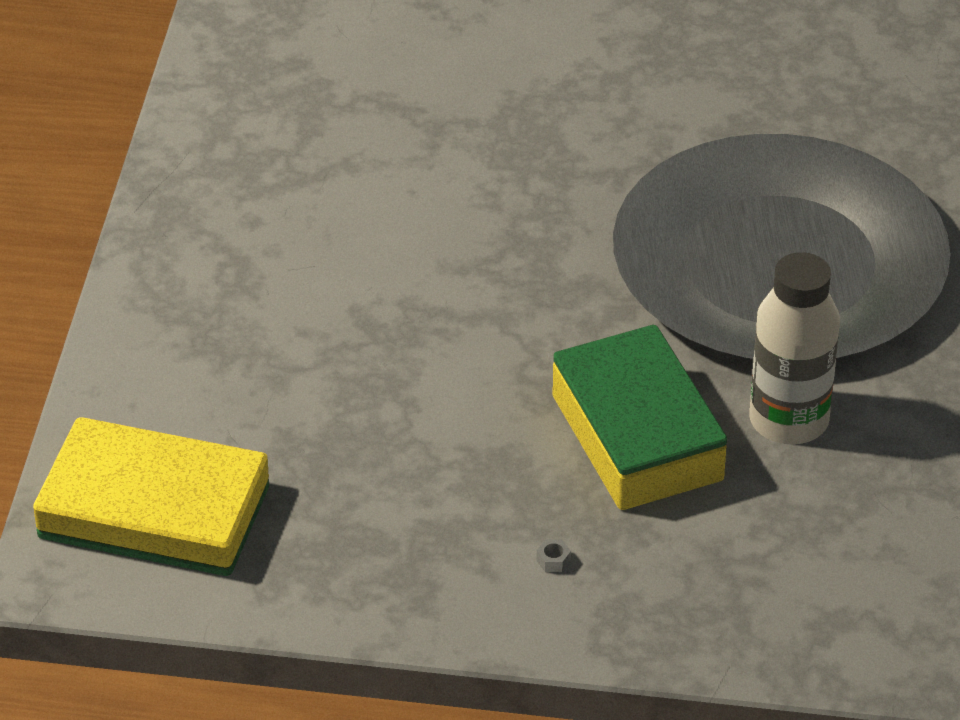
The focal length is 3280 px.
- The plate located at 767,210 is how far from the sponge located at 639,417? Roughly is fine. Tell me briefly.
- The distance is about 0.2 m.
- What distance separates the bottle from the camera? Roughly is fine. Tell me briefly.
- The camera is 1.8 m from the bottle.
